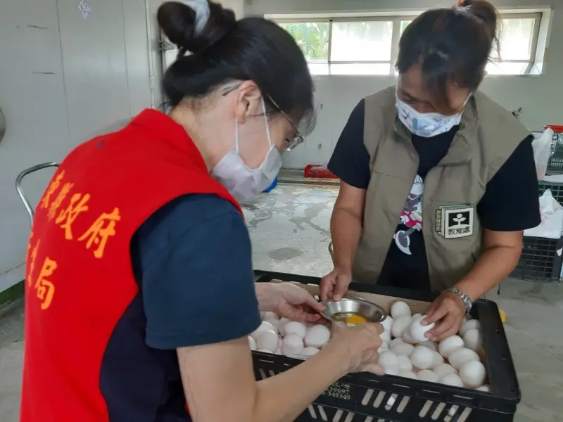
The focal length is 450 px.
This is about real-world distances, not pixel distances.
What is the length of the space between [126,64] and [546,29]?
15.0ft

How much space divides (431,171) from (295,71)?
682 millimetres

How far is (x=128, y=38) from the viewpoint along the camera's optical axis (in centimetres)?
352

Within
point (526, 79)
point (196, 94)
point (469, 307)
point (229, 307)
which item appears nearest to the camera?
point (229, 307)

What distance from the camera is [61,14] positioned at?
2.72 m

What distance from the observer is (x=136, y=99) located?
373cm

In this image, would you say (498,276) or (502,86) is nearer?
(498,276)

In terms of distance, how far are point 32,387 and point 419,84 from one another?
95cm

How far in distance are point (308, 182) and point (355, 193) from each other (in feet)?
14.5

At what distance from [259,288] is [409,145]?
1.83 feet

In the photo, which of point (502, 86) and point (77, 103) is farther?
point (502, 86)

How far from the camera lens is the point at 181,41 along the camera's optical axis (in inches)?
25.6

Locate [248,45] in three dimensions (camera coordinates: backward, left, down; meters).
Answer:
(-0.60, 0.04, -0.22)

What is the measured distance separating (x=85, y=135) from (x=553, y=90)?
16.6ft

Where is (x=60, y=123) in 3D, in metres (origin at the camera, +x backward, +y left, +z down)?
(-2.78, 1.35, -0.54)

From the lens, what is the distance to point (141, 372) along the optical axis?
0.57m

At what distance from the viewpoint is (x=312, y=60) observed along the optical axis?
19.3 ft

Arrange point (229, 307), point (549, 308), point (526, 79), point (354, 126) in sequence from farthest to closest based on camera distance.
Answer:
1. point (526, 79)
2. point (549, 308)
3. point (354, 126)
4. point (229, 307)

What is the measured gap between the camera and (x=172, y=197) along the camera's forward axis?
1.60 feet

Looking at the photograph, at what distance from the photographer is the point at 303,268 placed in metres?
3.19

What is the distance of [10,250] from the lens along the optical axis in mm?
2520

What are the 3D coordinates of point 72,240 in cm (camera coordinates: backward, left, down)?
(-53, 24, 3)

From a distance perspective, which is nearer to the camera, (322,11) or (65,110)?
(65,110)
